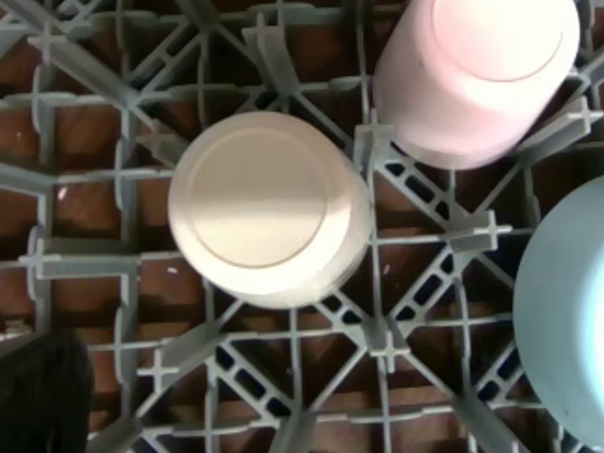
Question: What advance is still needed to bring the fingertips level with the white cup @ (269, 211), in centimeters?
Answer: Around 9.1 centimeters forward.

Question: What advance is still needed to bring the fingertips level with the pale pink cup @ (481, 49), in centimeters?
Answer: Around 12.6 centimeters forward.

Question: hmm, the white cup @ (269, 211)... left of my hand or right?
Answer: For the white cup @ (269, 211), it's left.

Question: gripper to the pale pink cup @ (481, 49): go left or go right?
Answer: Right for the pale pink cup @ (481, 49).

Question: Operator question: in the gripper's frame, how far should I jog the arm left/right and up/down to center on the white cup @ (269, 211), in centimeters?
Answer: Go 3.4 centimeters left and 2.3 centimeters down.

